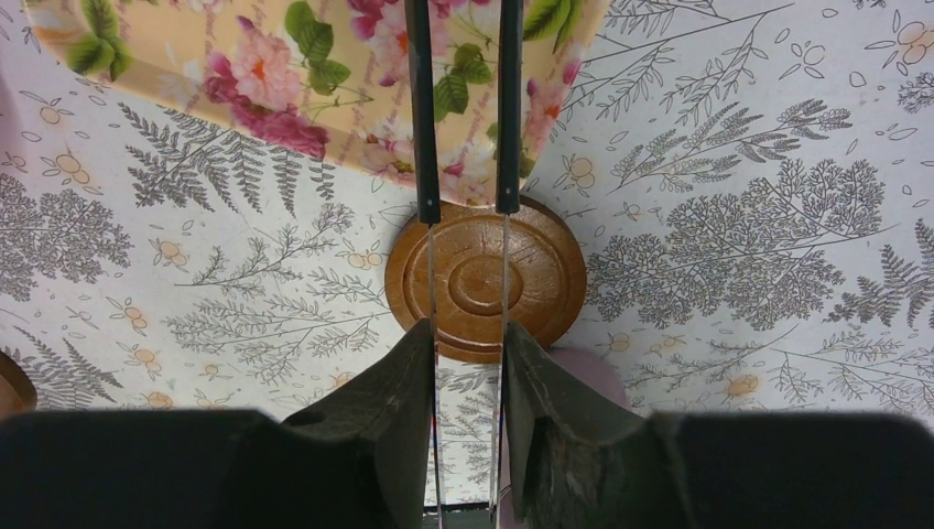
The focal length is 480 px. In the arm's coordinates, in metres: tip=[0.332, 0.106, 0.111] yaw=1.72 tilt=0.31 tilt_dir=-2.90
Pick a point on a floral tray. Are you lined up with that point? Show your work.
Floral tray: at (283, 68)
Going straight down, the gripper lands at: (476, 207)
Error right in the image ~ -0.084 m
Error up in the image ~ 0.060 m
Image right, in the arm's axes = (cos(yaw), sin(yaw)) = (cos(1.72), sin(1.72)) = (-0.149, 0.989)
Image up, in the arm's axes = (-sin(yaw), cos(yaw)) = (-0.989, -0.149)
Move = error right * image right + error up * image up = -0.084 * (-0.149, 0.989) + 0.060 * (-0.989, -0.149) = (-0.047, -0.092) m
Target = tip + move = (0.332, 0.106) + (-0.047, -0.092) = (0.285, 0.014) m
Length of the move = sqrt((-0.047)**2 + (-0.092)**2) = 0.103 m
Lined up (within 0.02 m)? 0.103 >= 0.02, so no
